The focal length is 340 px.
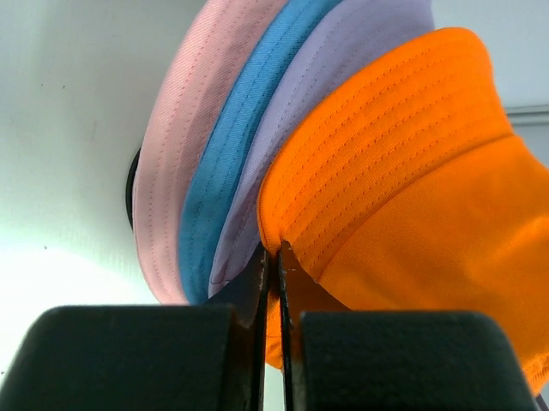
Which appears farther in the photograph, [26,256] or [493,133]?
[26,256]

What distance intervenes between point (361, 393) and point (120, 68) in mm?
292

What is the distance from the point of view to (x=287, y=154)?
13.0 cm

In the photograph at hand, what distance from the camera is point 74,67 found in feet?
0.783

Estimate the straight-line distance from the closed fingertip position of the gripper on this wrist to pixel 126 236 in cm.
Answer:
17.6

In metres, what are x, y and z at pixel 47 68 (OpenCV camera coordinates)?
(-0.151, -0.089, 0.226)

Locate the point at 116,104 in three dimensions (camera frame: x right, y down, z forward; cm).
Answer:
(-12.3, -7.7, 26.4)

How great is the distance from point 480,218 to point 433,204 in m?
0.022

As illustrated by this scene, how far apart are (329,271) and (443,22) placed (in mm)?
344

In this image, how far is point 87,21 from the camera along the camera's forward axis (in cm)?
24.2

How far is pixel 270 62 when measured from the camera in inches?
4.99

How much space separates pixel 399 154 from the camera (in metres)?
0.144

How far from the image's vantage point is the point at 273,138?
0.426ft

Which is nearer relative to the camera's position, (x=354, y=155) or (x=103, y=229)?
(x=354, y=155)

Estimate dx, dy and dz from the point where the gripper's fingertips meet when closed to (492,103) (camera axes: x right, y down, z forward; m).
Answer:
(0.104, -0.065, 0.008)

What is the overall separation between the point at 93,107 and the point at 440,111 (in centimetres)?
23.3

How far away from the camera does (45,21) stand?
22.2 cm

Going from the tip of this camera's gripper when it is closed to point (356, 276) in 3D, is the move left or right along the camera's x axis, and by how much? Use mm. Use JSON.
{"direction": "right", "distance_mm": 36}

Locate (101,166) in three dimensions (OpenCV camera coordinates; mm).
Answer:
(-132, -28, 260)

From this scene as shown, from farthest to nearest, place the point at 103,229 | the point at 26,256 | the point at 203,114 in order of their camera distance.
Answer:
the point at 103,229
the point at 26,256
the point at 203,114

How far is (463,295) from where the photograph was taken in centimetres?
13.5

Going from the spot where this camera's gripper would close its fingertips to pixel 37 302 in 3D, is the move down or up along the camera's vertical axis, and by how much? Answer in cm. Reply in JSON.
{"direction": "down", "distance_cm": 5.0}

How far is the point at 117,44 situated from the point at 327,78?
201mm

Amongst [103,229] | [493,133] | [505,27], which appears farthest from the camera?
[505,27]

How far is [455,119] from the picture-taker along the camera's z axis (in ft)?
0.491

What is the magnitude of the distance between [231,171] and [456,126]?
0.102 metres

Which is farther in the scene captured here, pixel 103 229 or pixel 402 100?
pixel 103 229
